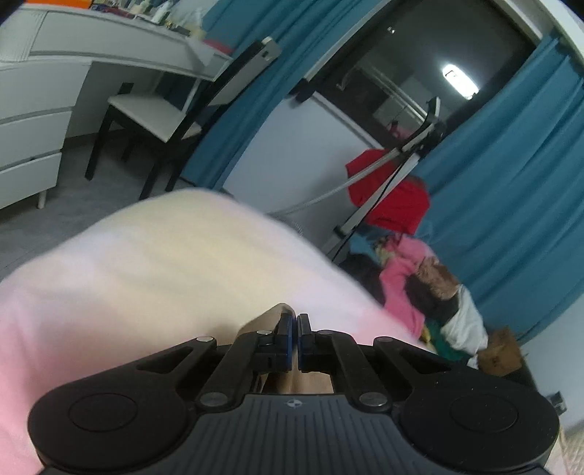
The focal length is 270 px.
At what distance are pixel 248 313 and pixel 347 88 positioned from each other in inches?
59.99

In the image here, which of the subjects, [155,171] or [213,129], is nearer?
[155,171]

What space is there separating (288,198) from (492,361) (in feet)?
5.437

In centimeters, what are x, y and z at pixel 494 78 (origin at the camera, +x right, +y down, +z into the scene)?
(119.4, -106.6, 102.9)

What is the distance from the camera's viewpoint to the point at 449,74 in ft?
3.746

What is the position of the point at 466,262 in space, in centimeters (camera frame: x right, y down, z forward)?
(103.5, 3.0, 141.3)

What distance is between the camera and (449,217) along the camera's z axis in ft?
4.305

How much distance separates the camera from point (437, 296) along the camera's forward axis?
3.546ft

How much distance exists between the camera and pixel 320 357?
0.101 meters

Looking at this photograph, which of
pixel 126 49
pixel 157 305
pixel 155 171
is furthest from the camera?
pixel 155 171

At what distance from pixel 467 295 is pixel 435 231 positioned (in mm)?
406

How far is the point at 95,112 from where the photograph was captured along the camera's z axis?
1.006 metres

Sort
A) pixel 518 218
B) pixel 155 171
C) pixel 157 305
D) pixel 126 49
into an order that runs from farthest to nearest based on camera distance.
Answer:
pixel 518 218 → pixel 155 171 → pixel 126 49 → pixel 157 305

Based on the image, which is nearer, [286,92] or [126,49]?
[126,49]

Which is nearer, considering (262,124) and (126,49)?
(126,49)

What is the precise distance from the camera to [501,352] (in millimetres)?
1297

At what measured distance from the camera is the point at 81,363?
0.448 feet

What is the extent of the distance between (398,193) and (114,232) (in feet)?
3.444

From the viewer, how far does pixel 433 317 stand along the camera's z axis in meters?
1.075

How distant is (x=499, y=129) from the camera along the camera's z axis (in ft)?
3.375

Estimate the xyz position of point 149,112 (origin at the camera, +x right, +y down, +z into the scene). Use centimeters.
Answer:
(-62.5, -62.4, 94.3)

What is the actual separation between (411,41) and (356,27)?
35.4 centimetres

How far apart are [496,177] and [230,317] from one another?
154.2cm
